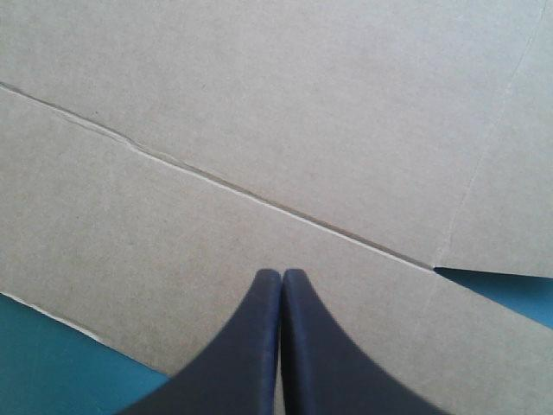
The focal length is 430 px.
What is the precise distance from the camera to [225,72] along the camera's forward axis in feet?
0.85

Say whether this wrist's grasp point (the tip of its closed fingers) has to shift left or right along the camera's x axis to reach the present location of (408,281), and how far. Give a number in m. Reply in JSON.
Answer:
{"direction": "right", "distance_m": 0.066}

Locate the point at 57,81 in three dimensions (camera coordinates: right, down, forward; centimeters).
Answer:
(-13.1, -6.3, 25.8)

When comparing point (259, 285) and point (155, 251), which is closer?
point (259, 285)

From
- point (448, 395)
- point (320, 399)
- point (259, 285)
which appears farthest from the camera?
point (448, 395)

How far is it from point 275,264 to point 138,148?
10.2 cm

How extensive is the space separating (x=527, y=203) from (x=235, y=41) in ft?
0.63

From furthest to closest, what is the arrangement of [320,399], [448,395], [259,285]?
1. [448,395]
2. [259,285]
3. [320,399]

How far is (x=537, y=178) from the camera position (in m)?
0.24

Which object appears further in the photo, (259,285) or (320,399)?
(259,285)

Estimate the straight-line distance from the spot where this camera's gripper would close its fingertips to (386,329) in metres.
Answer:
0.11

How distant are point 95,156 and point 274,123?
4.06 inches

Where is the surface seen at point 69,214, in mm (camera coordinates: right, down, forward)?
(-111, 15, 232)

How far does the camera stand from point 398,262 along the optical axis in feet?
0.73

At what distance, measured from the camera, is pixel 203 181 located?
0.24 m

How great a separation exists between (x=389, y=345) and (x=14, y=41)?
0.28 metres

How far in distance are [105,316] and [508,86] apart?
25.8cm

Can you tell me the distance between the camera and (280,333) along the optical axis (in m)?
0.10

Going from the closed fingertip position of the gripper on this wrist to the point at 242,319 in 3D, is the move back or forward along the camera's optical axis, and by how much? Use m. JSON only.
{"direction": "back", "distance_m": 0.033}

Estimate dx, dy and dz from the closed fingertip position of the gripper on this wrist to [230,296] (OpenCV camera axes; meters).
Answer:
(-0.024, 0.023, 0.095)

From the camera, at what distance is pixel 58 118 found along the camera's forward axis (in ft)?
0.82

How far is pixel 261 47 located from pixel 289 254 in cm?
13.1

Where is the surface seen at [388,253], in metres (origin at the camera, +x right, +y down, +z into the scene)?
(0.059, 0.035, 0.224)

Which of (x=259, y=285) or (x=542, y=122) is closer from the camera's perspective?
(x=259, y=285)

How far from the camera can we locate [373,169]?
0.24 metres

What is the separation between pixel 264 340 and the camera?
82 mm

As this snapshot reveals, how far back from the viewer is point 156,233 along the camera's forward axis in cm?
22.8
